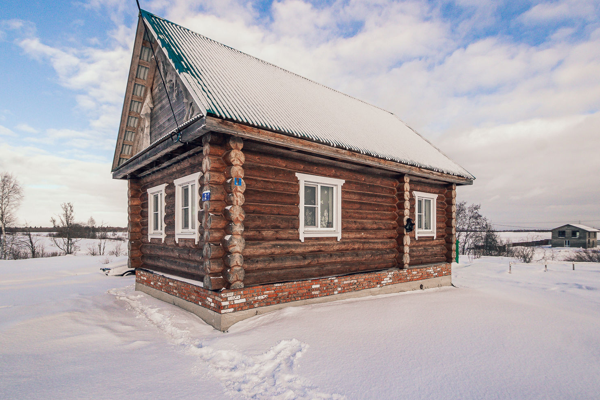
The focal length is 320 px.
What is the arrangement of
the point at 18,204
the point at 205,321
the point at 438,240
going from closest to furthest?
the point at 205,321
the point at 438,240
the point at 18,204

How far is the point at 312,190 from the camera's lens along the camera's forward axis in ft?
24.5

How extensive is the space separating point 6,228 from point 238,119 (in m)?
30.1

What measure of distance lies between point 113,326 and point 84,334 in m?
0.64

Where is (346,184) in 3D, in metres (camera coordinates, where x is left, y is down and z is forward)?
(-1.19, -0.39, 8.01)

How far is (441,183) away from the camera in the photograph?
36.2 feet

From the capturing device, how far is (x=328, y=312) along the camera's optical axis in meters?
6.29

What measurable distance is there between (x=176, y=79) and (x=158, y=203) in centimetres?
333

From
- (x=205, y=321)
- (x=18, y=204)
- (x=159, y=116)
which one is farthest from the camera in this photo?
(x=18, y=204)

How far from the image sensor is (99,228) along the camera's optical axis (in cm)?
4046

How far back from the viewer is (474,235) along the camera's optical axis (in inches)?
1284

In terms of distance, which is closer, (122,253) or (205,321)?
(205,321)

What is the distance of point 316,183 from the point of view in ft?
24.6

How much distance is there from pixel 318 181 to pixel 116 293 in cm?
656

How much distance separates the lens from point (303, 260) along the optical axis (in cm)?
704

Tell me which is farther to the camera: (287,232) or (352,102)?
(352,102)

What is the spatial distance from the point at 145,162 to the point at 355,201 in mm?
5351

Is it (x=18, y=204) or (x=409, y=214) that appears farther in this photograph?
(x=18, y=204)

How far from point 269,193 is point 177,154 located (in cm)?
243

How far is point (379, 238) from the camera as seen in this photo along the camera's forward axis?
878cm

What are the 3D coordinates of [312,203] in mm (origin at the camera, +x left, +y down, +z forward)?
(-294, 83, 7473)

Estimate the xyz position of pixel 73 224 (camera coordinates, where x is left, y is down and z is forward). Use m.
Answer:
(20.79, 2.27, 29.66)

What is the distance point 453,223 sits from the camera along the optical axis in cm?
1114
